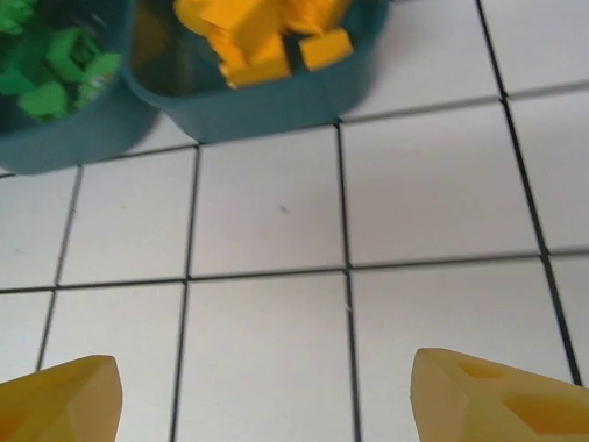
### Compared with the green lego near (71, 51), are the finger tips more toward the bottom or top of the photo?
The finger tips are nearer the bottom of the photo than the green lego near (71, 51).

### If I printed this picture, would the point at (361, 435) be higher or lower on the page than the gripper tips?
In the picture, the point at (361, 435) appears lower than the gripper tips.

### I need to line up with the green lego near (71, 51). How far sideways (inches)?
5.9 inches to the left, approximately.

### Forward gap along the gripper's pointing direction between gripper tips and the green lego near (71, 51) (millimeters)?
Around 317 millimeters to go.

